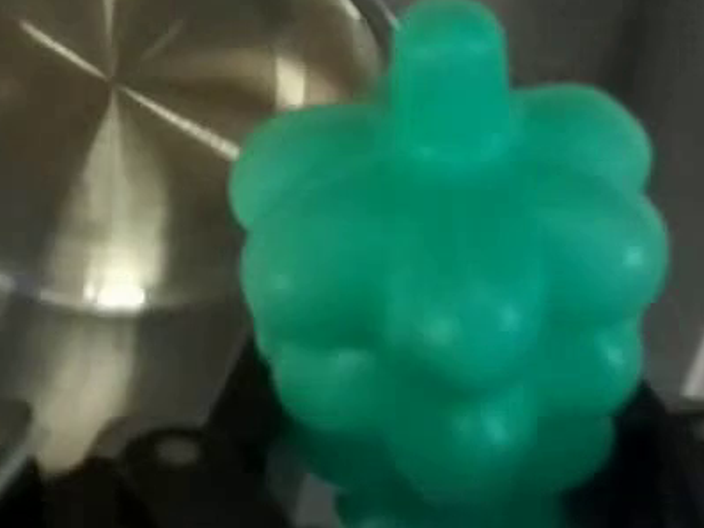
Looking at this photo, what's the depth of pixel (x=458, y=417)? about 132 millimeters
Do you think pixel (x=564, y=325) or pixel (x=187, y=110) is closer to the camera? pixel (x=564, y=325)
What distance is there between pixel (x=594, y=357) and pixel (x=94, y=179)? about 157 millimeters
Give the depth of pixel (x=291, y=66) relative to the camera. about 254 millimeters
Estimate the camera's range to pixel (x=594, y=357). about 135 millimeters
